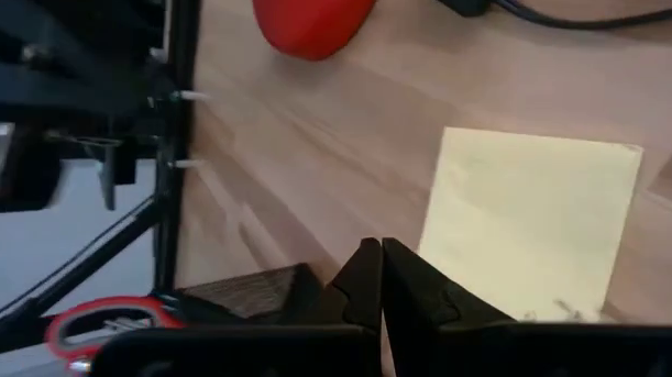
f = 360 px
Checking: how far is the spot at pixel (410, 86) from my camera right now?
approximately 20.1 centimeters
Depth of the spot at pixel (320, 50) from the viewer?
approximately 25.0 centimeters
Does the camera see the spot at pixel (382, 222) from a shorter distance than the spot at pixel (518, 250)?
no
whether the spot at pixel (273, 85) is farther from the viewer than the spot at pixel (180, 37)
no
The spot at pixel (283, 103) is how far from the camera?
approximately 31.6 centimeters
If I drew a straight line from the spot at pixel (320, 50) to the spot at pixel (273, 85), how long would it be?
approximately 9.0 centimeters
